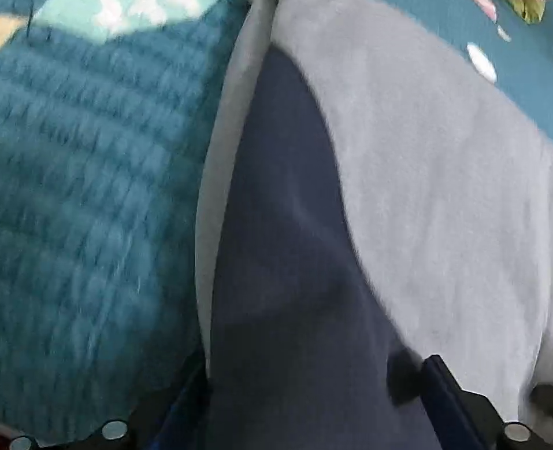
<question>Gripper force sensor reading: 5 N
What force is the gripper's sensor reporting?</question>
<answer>5 N</answer>
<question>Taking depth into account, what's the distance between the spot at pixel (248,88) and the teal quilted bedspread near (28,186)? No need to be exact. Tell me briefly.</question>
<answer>About 10 cm.</answer>
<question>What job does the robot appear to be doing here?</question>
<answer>Handling or folding a piece of fabric</answer>
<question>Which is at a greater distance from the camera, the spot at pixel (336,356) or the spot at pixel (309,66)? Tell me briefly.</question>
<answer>the spot at pixel (309,66)</answer>
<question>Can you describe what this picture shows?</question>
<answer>A close-up view of grey and dark navy fabric lying on a teal quilted cover, with parts of the gripper visible along the bottom edge.</answer>
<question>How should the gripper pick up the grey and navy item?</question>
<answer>Pinch a loose fold of the fabric gently and lift it slowly so it doesn't snag or slip.</answer>
